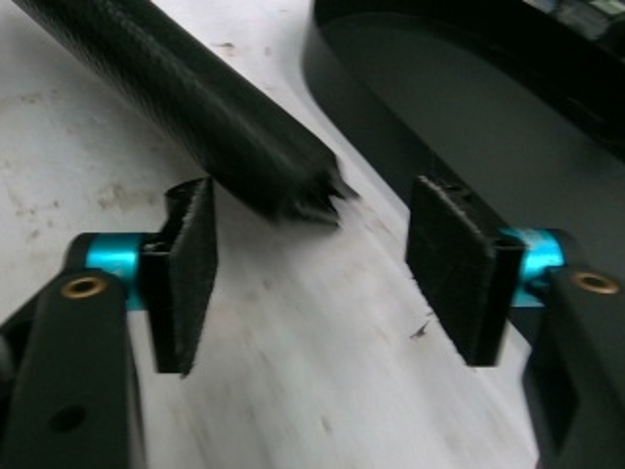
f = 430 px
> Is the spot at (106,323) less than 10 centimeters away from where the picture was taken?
yes
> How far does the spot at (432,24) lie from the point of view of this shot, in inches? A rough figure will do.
11 inches
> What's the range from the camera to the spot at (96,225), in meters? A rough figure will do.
0.14 meters
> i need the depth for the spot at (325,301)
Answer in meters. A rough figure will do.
0.15 meters
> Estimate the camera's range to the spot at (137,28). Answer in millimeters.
123 millimeters
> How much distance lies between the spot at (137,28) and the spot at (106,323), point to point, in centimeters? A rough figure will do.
10 centimeters
